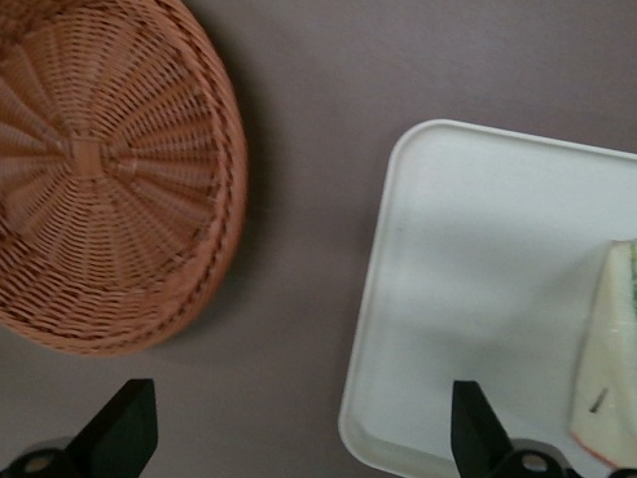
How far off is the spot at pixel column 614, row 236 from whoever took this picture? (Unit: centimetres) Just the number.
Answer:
31.3
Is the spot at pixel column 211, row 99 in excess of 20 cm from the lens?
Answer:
Yes
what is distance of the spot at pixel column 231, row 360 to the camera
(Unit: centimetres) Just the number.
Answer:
41.8
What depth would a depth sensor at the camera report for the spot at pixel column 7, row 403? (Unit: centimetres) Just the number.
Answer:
50.3
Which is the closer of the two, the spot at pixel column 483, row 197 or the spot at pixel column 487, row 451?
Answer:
spot at pixel column 487, row 451
